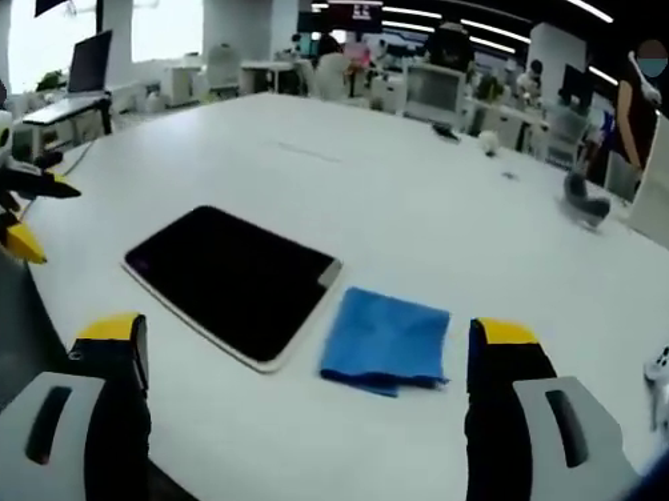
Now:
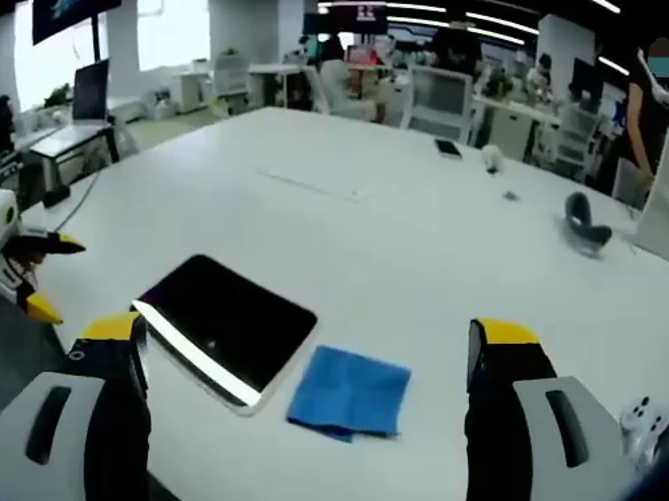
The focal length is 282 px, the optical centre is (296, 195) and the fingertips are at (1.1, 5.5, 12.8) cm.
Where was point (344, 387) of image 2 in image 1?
[381, 331]
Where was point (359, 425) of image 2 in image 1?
[406, 371]
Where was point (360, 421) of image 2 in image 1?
[406, 367]
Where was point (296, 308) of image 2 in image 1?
[316, 254]
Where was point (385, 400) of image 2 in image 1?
[427, 344]
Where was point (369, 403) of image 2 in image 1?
[410, 348]
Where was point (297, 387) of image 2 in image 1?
[330, 333]
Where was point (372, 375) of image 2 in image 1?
[408, 318]
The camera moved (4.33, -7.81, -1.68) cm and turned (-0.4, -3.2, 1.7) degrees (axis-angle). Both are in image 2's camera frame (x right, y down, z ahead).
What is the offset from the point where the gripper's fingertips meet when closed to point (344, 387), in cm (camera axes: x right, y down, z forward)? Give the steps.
Same point in image 1: (381, 331)
Lens distortion: too large to triangulate
Depth by eye ≈ 23.5 cm
Right of the camera ≈ 4.8 cm
Down from the camera ≈ 19.4 cm
From the fingertips = (right, down, depth) - fingertips = (4.8, 19.4, 23.5) - (1.1, 5.5, 12.8) = (3.7, 13.9, 10.7) cm
Between the fingers? no
